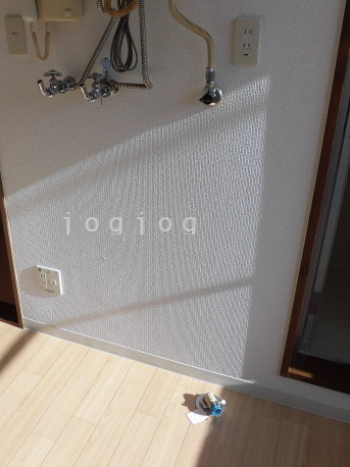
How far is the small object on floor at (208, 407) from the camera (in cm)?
161.9
